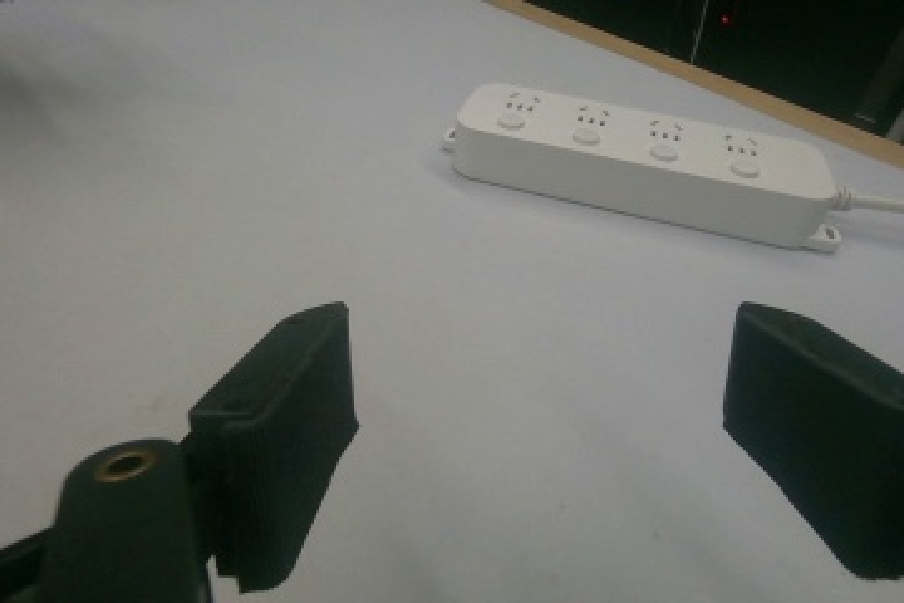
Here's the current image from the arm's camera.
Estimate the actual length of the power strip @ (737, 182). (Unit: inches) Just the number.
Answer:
7.6
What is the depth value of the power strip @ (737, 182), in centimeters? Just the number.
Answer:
27.1
